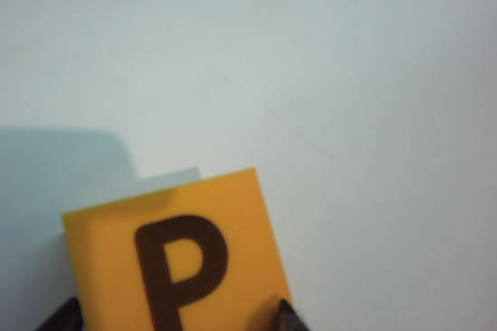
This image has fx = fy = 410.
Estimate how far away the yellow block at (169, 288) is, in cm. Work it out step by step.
Real span ≈ 4.9 cm
Opposite edges: (83, 309), (279, 262)
Apparent span = √((279 - 83)² + (309 - 262)²) = 202 px
Distance from the camera = focal length · real span / apparent span = 410 · 4.9 / 202 = 9.9 cm
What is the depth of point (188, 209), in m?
0.103
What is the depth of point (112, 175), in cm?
14.6
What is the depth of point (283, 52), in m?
0.173
